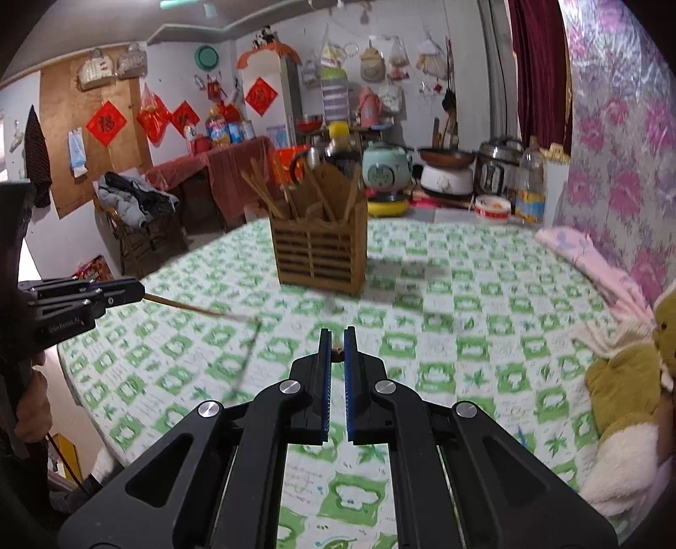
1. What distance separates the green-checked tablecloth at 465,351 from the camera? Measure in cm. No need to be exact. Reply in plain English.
The z-distance from the camera to the green-checked tablecloth at 465,351 is 28 cm.
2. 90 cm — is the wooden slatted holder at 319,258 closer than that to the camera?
Yes
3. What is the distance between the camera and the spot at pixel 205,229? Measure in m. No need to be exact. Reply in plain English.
The range from the camera to the spot at pixel 205,229 is 2.33 m.
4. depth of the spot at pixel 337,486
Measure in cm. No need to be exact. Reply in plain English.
The distance between the lens and the spot at pixel 337,486 is 15 cm.
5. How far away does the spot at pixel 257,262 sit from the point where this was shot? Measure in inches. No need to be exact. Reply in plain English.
Along the camera's viewing axis, the spot at pixel 257,262 is 21 in out.
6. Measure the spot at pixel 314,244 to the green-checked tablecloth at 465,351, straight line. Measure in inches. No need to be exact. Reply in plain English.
The distance separating the spot at pixel 314,244 and the green-checked tablecloth at 465,351 is roughly 10 in.
